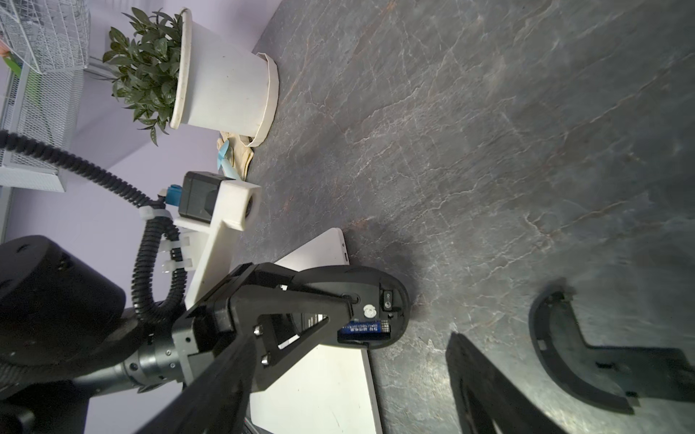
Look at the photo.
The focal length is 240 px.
How far is it, along the gripper's heading, from the fingertips to the mouse near (372, 277)?
A: 4.6 centimeters
B: 7.5 centimeters
Answer:
B: 7.5 centimeters
Should the end effector go left or right so it's aligned with the mouse near (372, 277)?
A: right
B: left
Answer:
A: right
By how much should the gripper move forward to bring its tips level with the blue battery near (362, 330)?
A: 6.4 centimeters
B: 10.5 centimeters
Answer:
A: 6.4 centimeters
